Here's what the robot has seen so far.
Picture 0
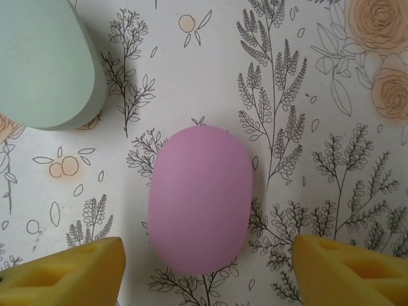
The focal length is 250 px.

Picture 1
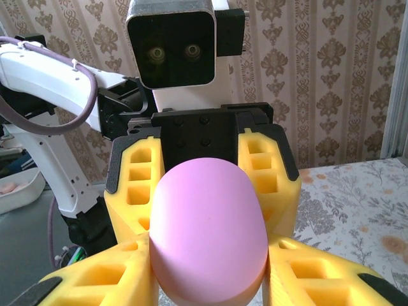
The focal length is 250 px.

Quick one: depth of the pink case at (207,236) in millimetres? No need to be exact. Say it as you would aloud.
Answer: seventy-eight millimetres
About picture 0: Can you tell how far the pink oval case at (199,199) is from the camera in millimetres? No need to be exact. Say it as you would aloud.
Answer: ninety-eight millimetres
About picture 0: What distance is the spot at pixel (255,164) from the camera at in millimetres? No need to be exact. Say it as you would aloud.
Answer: one hundred twenty-four millimetres
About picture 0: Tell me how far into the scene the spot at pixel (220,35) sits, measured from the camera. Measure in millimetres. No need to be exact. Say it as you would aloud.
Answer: one hundred twenty-two millimetres
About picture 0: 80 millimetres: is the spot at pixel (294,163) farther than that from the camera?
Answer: yep
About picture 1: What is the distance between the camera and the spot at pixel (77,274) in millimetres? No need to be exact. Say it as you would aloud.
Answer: sixty-five millimetres
